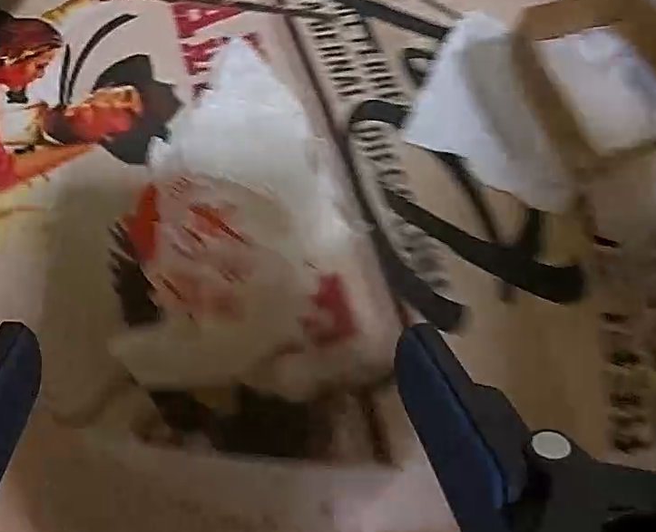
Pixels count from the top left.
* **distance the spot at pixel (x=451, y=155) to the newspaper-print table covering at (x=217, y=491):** 6.1 in
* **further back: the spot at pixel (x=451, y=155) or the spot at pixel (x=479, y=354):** the spot at pixel (x=451, y=155)
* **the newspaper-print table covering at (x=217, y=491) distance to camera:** 6.2 in
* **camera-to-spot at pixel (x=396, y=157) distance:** 8.7 in
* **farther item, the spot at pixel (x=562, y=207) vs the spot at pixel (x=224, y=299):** the spot at pixel (x=562, y=207)
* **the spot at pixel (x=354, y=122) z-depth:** 8.8 in
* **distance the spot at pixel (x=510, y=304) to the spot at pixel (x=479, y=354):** 1.0 in
